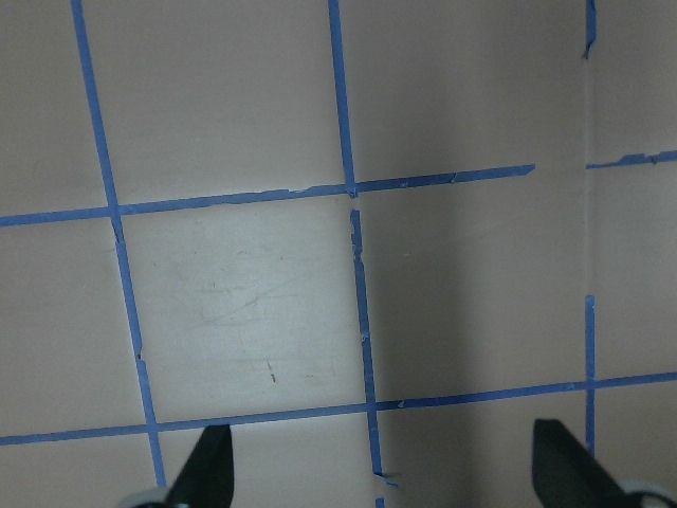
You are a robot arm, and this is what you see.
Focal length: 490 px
Q1. What's the distance to the point at (x=227, y=128) from the camera position? Round it.
A1. About 48 cm

Q2. Estimate the camera's range to the point at (x=505, y=56). Round it.
A2. About 47 cm

Q3. Tell me the distance between the camera and the point at (x=304, y=96). Round it.
A3. About 48 cm

Q4. How far does the point at (x=127, y=233) lie from the point of view of this shot? Round it.
A4. About 50 cm

